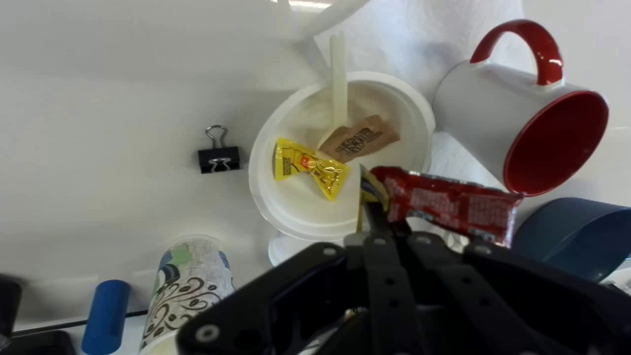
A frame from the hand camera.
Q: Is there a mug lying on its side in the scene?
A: Yes, a mug is lying on its side.
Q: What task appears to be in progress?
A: Moving small packets with a gripper
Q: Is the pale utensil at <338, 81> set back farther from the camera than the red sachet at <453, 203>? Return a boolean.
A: True
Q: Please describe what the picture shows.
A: A black gripper holds a red packet near a white bowl containing small packets and a pale utensil, with a mug, a binder clip, a patterned cup and blue objects on a white surface around it.
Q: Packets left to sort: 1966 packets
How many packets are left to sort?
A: There are 1966 packets left to sort.
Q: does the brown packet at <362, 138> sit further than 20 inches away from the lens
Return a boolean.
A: False
